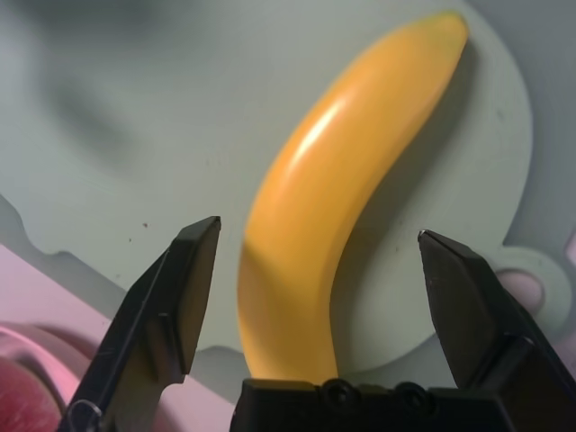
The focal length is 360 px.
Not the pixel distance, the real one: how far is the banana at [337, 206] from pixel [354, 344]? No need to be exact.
Approx. 68 mm.
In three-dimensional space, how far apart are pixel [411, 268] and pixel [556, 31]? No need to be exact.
Approx. 93 mm.
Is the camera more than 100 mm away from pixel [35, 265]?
Yes.
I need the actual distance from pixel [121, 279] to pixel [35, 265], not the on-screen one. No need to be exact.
Approx. 71 mm.
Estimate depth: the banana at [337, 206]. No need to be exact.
Approx. 127 mm.
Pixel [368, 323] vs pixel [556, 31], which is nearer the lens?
Pixel [556, 31].
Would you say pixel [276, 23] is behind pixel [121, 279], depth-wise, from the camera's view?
No.
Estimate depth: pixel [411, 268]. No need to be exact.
Approx. 141 mm.
